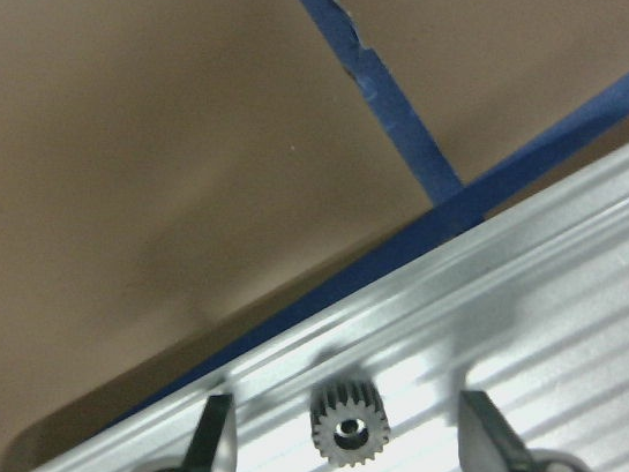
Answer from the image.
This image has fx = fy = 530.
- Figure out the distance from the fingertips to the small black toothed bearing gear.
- approx. 1 cm
